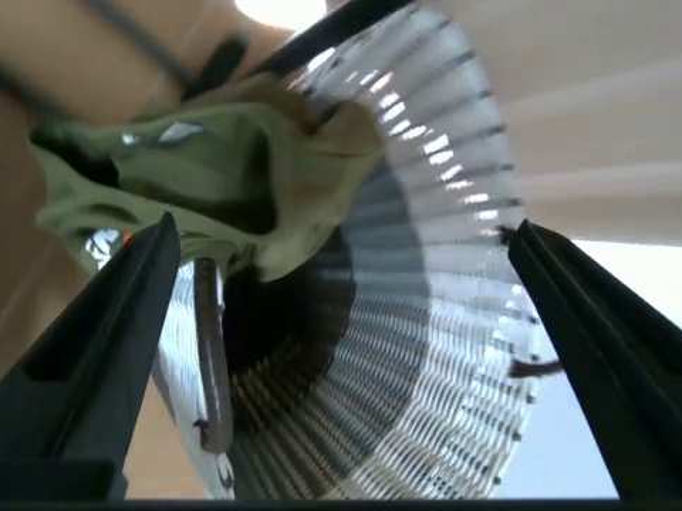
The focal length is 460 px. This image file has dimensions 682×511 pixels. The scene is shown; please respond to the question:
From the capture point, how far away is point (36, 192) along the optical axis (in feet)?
1.93

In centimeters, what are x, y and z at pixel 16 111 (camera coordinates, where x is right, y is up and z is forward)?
(-42.0, 18.7, 56.1)

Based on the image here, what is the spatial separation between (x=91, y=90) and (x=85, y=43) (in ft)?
0.20

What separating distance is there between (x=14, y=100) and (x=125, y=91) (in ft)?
0.45

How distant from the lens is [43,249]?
0.60 meters

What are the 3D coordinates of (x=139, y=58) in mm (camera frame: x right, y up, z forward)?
(-284, 278, 627)

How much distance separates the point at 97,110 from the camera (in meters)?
0.61

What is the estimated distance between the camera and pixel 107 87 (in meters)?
0.61

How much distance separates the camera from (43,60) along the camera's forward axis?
566mm

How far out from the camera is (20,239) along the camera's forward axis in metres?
0.59

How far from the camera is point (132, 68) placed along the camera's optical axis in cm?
62.5

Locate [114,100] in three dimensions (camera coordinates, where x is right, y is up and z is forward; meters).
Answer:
(-0.318, 0.218, 0.620)

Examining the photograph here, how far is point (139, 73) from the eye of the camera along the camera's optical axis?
24.81 inches

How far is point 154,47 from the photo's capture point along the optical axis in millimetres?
634
